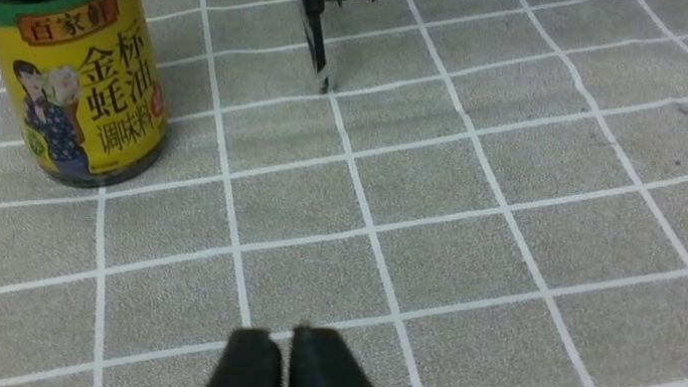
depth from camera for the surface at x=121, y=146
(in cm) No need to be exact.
33 cm

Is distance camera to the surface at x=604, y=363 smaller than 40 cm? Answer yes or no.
yes

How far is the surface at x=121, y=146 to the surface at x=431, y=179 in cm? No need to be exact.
11 cm

